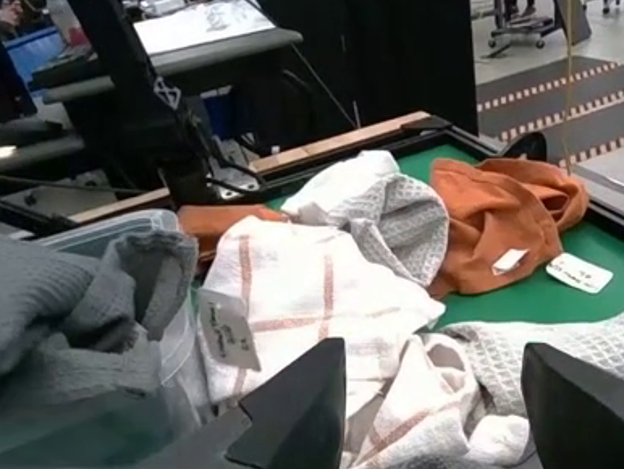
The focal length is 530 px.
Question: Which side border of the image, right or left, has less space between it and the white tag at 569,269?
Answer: right

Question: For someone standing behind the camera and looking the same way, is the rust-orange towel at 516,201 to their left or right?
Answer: right

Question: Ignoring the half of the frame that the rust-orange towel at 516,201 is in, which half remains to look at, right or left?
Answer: left

